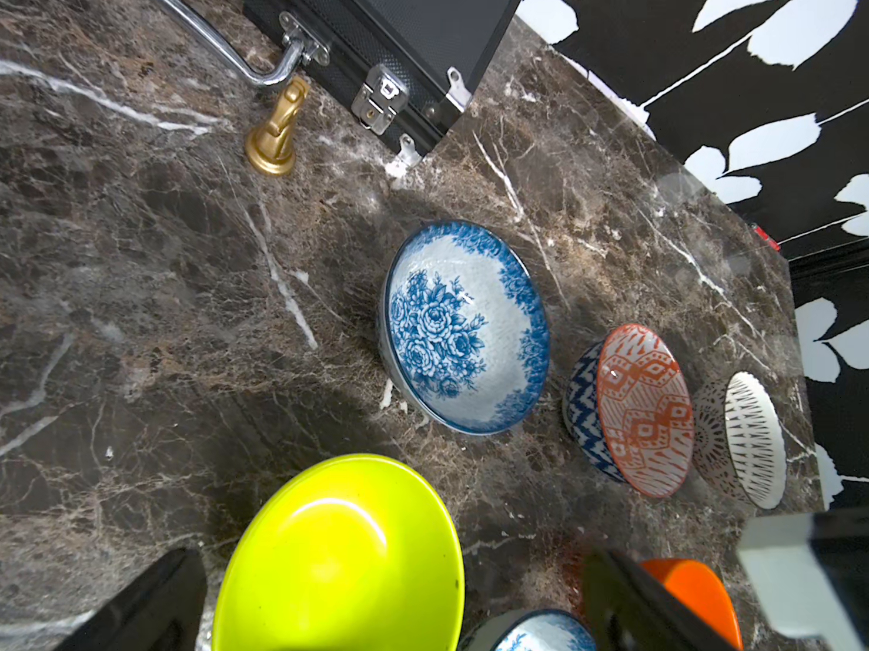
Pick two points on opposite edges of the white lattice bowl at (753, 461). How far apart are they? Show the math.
Physical size ≈ 11.2 cm
Opposite edges: (739, 498), (740, 371)
Size in pixels = sqrt((740 - 739)^2 + (498 - 371)^2) = 127 px
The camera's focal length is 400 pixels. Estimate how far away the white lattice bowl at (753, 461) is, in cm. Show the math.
Distance = focal length * physical size / size in pixels = 400 * 11.2 / 127 = 35.3 cm
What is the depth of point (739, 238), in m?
0.58
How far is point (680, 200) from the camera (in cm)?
50.9
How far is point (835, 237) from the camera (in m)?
0.64
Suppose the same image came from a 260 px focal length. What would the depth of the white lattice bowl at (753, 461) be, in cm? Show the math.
Distance = focal length * physical size / size in pixels = 260 * 11.2 / 127 = 22.9 cm
